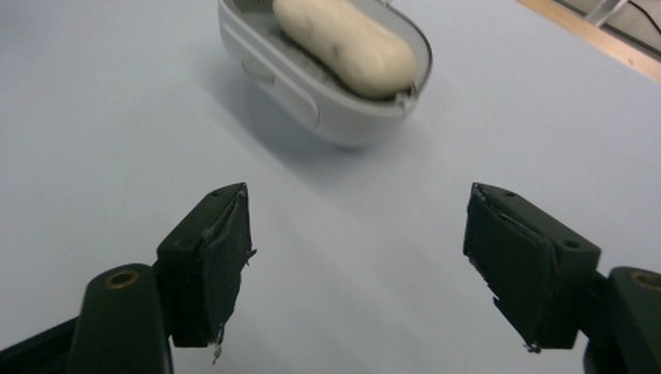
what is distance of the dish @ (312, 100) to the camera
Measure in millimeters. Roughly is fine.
171
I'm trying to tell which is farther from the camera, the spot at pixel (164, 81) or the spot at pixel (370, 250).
spot at pixel (164, 81)
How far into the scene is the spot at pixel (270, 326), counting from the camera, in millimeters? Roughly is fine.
173
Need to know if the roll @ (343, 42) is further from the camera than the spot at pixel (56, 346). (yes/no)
yes
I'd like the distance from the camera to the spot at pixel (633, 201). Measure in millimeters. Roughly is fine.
221
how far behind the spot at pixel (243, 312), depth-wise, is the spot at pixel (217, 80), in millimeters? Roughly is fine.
61
